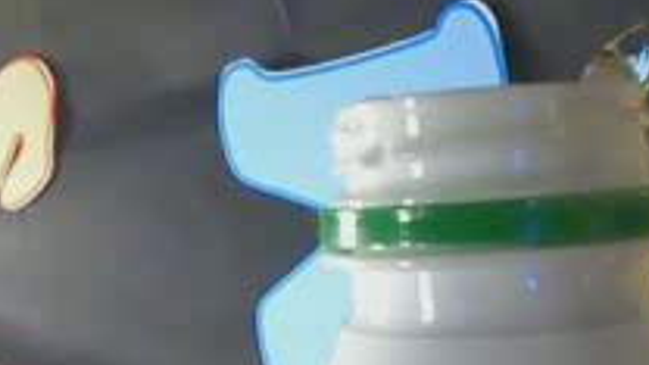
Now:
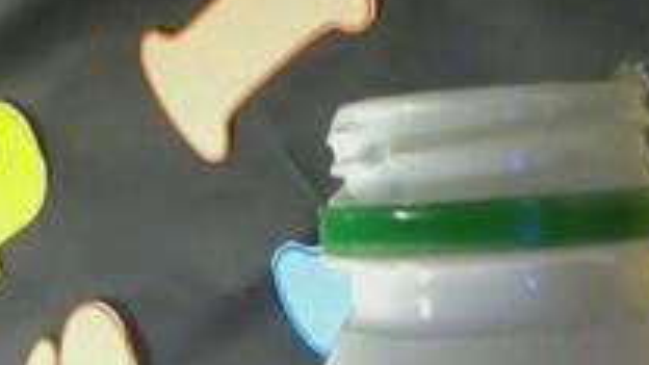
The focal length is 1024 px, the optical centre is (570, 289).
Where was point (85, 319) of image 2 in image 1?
[19, 73]
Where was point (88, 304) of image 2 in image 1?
[28, 59]
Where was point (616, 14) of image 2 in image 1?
out of view
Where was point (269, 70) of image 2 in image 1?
out of view
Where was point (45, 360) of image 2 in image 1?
out of view
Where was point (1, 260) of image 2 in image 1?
out of view
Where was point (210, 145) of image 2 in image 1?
out of view
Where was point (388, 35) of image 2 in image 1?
out of view
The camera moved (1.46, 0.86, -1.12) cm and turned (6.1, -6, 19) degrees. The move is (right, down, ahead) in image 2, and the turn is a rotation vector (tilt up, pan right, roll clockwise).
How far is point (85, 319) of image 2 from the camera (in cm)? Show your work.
Match in image 1: (19, 73)
Lens distortion: too large to triangulate
Depth: about 114.3 cm
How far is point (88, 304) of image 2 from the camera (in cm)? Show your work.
Match in image 1: (28, 59)
Lens distortion: too large to triangulate
Depth: about 113.7 cm
